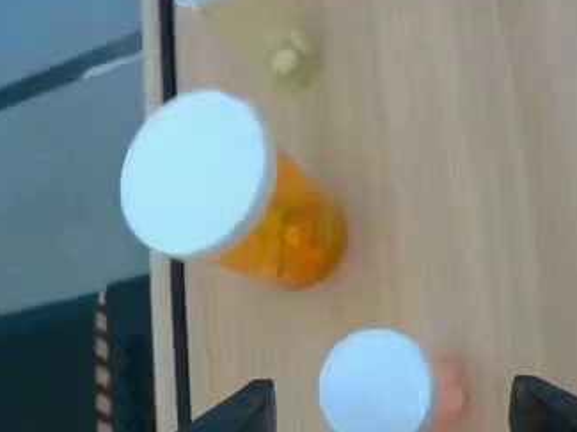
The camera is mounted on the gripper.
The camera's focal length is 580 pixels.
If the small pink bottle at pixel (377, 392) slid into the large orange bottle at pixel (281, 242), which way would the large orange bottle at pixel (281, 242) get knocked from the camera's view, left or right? left
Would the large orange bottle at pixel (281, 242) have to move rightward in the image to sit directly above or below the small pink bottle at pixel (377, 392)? yes
